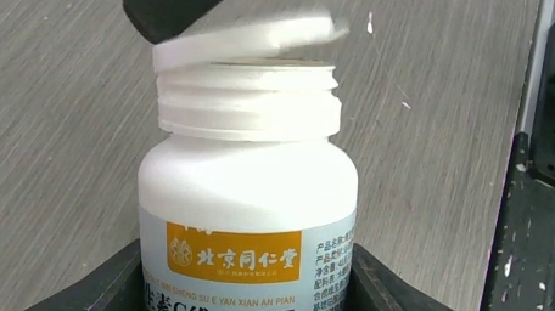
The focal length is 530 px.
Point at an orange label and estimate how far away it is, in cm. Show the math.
Location: (225, 258)
Edge pixels: (167, 250), (300, 259)
Size in the image = sqrt((300 - 167)^2 + (259 - 250)^2) = 133 px
Real size ≈ 2.7 cm
Depth = focal length * real size / size in the image = 530 * 2.7 / 133 = 10.8 cm
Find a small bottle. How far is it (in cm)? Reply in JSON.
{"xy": [247, 180], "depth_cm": 10.0}
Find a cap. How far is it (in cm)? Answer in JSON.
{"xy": [262, 39], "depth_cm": 9.3}
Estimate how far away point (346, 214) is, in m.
0.110
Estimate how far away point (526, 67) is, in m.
0.493
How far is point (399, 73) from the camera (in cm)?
45.5
